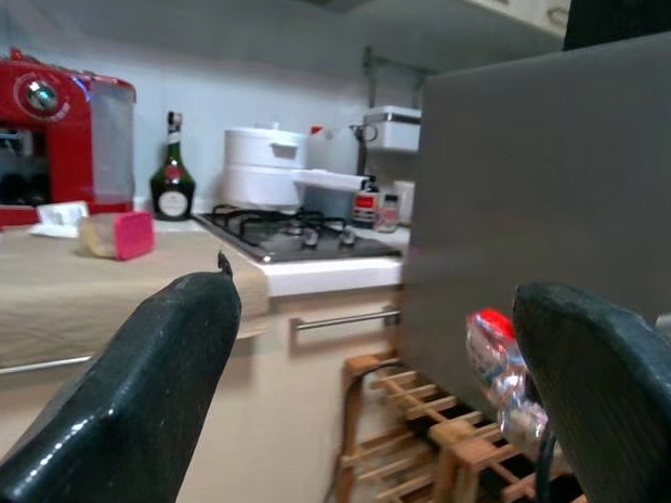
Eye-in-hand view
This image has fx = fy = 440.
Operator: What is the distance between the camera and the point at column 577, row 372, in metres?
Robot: 0.077 m
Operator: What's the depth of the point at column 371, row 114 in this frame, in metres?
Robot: 1.256 m
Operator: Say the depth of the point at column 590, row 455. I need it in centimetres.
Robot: 7.4 cm
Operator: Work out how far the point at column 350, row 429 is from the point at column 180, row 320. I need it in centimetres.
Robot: 74.1 cm
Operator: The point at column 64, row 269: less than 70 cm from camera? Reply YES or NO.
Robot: YES
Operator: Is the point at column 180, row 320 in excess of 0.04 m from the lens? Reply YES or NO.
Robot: YES
